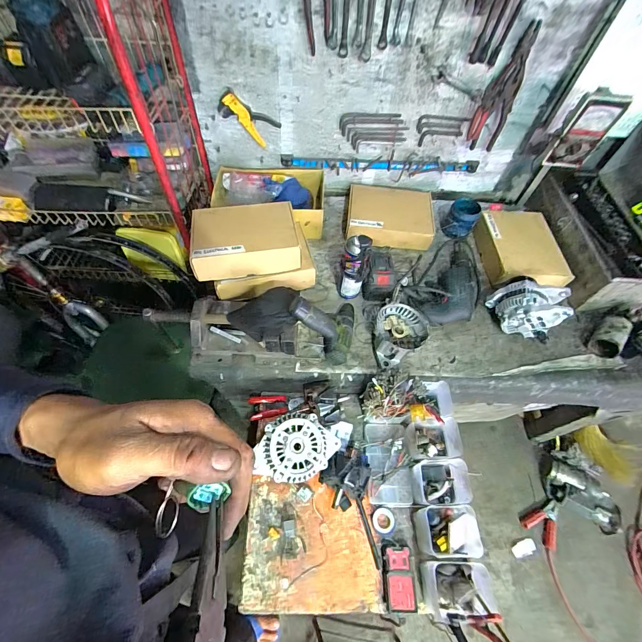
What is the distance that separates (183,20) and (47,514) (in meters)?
1.03

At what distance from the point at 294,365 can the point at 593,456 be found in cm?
121.7

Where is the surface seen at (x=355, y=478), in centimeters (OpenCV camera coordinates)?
(7.2, 33.0, 68.4)

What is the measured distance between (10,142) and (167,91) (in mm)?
539

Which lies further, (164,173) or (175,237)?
(175,237)

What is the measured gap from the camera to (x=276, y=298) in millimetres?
804

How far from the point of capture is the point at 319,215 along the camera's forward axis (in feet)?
3.28

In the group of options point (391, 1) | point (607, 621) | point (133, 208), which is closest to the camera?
point (391, 1)

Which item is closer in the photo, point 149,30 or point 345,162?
point 149,30

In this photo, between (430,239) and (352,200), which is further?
(352,200)

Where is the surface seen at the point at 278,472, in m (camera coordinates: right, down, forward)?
(-0.087, 0.306, 0.658)

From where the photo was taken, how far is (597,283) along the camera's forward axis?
2.945ft

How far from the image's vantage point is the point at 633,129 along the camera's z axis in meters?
1.02

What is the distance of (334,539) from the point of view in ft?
2.32

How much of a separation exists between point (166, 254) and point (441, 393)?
96.0 centimetres

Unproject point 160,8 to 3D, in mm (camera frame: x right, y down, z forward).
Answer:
(-381, -741, 773)

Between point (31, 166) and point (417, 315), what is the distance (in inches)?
47.88

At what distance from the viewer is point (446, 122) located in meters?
0.97

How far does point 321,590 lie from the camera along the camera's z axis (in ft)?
2.17

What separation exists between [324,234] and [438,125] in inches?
18.56

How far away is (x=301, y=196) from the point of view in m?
1.02

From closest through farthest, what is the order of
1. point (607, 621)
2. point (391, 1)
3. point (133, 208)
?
point (391, 1)
point (133, 208)
point (607, 621)

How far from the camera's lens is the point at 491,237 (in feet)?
3.43
